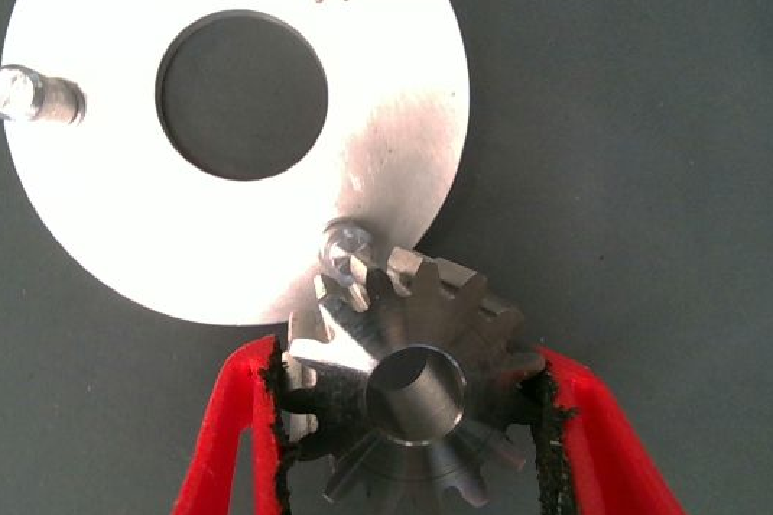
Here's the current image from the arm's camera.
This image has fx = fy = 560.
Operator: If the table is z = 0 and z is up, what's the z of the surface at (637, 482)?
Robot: About 0.110 meters.
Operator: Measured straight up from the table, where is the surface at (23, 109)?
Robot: About 0.030 meters.
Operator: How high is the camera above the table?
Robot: About 0.174 meters.
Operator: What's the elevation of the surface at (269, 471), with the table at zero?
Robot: About 0.104 meters.
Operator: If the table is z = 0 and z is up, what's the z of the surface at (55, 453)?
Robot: About 0.000 meters.
